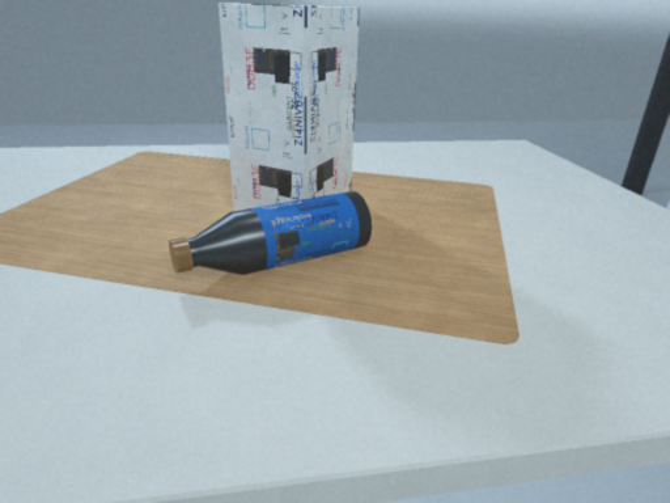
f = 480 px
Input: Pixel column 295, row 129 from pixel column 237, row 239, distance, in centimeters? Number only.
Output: 14.4
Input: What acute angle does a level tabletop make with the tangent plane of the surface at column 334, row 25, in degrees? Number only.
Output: 90
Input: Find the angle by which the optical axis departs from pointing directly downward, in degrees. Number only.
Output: 63
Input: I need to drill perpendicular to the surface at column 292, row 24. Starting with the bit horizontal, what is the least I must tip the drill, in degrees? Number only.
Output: 0
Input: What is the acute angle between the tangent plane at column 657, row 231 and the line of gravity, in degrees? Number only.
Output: 90
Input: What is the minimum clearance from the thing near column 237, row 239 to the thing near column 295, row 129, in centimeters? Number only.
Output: 2.2
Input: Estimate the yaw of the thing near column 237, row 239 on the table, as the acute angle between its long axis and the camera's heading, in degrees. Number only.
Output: 60
